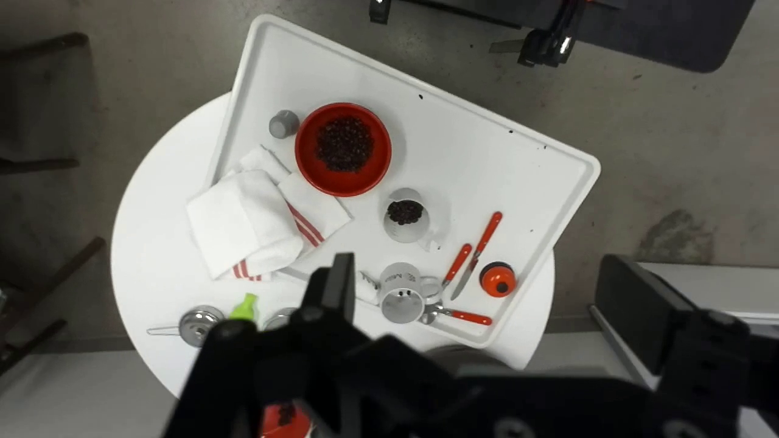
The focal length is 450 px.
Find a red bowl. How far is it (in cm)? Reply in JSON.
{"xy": [344, 184], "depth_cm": 81.3}
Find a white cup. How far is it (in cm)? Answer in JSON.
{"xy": [401, 302], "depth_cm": 86.3}
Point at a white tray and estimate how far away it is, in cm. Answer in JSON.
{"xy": [482, 166], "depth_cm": 81.7}
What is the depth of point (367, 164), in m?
0.818
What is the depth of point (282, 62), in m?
0.767
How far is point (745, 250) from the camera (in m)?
1.735
